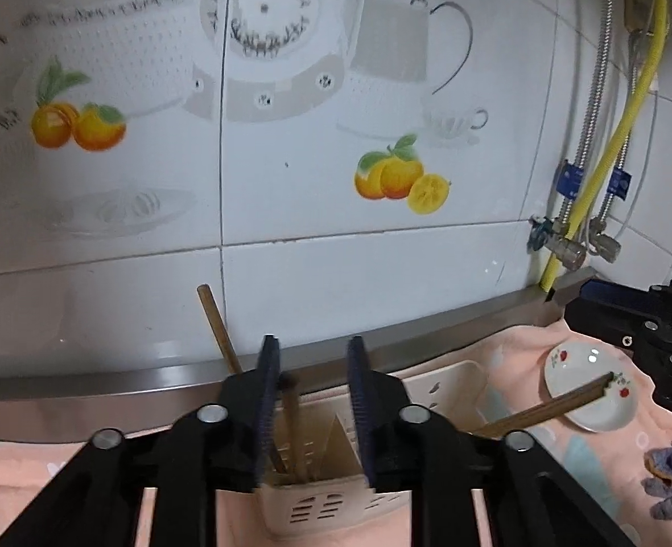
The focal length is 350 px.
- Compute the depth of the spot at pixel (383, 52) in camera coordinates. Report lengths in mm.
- ~209mm.
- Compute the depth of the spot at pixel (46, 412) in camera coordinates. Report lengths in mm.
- ~209mm.
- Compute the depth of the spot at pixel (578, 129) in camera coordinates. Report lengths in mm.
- ~344mm.
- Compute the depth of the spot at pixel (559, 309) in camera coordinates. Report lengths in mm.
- ~501mm.
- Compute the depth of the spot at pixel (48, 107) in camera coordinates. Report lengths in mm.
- ~137mm.
